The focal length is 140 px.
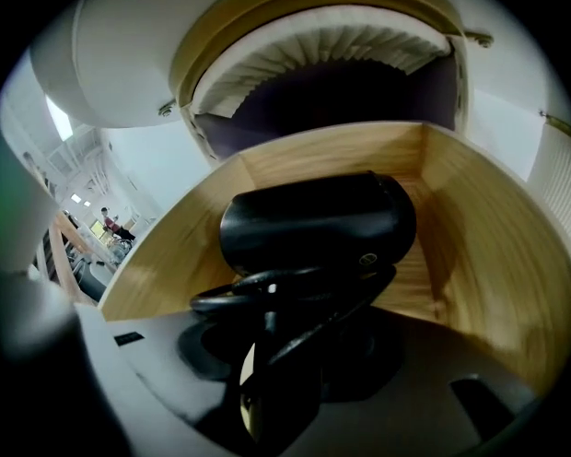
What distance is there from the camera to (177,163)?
2.919 feet

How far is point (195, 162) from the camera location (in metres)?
0.819

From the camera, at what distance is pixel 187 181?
3.351 ft

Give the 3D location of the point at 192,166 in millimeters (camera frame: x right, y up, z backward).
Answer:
(-675, 455, -855)

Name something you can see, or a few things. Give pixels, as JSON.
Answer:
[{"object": "hair dryer", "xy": [315, 220]}, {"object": "drawer", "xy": [506, 266]}]

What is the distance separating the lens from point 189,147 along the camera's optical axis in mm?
735

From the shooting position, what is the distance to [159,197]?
5.003 ft

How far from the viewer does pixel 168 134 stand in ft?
2.253

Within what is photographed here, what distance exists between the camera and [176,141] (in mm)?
721

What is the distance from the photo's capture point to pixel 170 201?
4.788 ft
